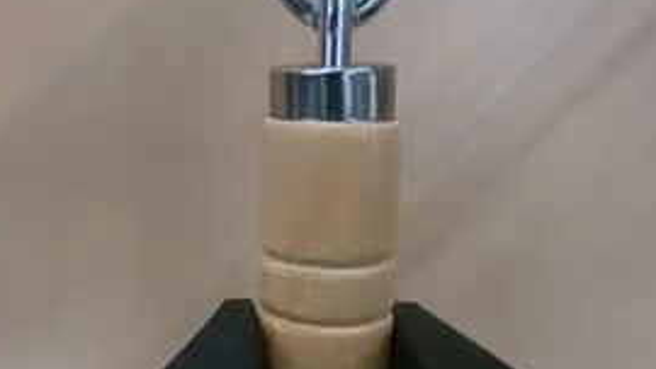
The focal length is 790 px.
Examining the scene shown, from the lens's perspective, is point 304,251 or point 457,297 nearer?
point 304,251

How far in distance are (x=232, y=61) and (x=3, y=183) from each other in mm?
48

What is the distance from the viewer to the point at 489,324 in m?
0.157

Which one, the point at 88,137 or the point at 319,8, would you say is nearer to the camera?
the point at 319,8

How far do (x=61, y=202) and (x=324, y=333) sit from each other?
69mm

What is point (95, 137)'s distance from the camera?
0.465 ft

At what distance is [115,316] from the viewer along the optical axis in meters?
0.142

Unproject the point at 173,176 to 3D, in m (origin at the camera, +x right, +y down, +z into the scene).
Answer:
(-0.029, -0.001, 0.144)

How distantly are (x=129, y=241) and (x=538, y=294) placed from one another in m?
0.080

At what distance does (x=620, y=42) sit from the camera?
162mm

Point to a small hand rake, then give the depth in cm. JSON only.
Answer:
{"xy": [329, 139], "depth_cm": 9.2}

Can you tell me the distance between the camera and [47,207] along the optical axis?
5.51 inches

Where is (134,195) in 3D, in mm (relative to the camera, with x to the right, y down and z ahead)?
(-36, 2, 143)

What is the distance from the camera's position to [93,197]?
0.141 m

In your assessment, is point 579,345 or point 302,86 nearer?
point 302,86

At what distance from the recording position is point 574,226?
0.526 feet

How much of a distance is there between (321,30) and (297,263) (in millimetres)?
29

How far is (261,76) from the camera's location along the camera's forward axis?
0.485 ft
